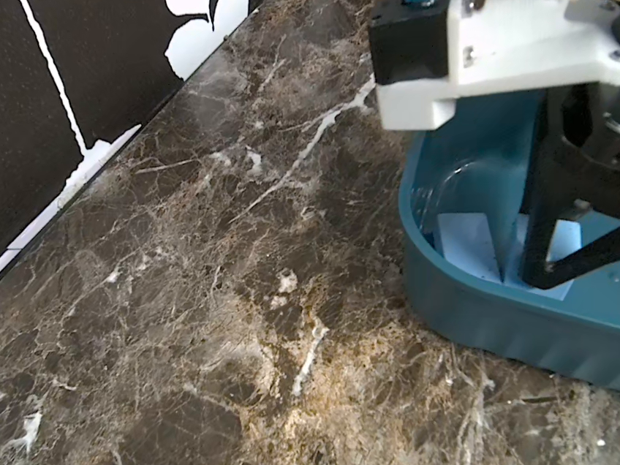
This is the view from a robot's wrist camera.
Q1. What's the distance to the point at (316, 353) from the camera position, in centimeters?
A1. 26.4 cm

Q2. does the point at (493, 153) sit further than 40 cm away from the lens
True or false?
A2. False

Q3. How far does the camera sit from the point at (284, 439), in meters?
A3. 0.234 m

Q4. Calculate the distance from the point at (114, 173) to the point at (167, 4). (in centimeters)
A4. 14.9 cm

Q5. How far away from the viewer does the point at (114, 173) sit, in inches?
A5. 14.2 in

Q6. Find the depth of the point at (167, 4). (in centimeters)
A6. 42.2 cm

